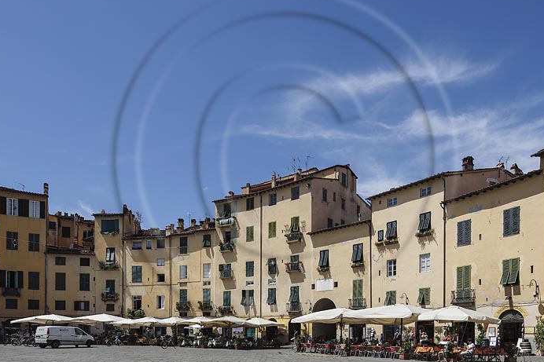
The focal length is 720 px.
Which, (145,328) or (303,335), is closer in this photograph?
(303,335)

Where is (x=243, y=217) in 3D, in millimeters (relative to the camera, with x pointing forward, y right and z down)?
(72032, -2857, 3601)

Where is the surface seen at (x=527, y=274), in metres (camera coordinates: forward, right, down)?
(41.75, 14.85, 5.43)

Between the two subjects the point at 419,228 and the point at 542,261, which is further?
the point at 419,228

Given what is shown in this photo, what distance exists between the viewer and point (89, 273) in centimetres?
8005

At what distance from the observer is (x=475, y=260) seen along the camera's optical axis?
46.4m

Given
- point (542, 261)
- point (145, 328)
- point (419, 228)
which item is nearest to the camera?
point (542, 261)

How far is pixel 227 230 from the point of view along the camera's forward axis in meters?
73.7

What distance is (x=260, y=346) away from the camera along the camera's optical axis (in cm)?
5665

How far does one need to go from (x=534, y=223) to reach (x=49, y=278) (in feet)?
175

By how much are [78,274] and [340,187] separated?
31361 millimetres

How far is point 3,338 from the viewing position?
69.8 m

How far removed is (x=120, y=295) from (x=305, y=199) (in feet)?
88.0

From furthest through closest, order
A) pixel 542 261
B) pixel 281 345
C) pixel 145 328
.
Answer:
pixel 145 328 → pixel 281 345 → pixel 542 261

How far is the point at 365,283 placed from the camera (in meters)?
57.5

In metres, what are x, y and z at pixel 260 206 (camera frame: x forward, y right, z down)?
(69.97, -1.10, 2.51)

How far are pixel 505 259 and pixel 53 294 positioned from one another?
50.8 m

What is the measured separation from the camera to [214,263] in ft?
246

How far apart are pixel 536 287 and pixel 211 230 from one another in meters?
40.6

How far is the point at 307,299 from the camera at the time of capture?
209 feet

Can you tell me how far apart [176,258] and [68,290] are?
11924mm

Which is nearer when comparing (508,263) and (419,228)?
(508,263)

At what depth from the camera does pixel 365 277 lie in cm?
5752
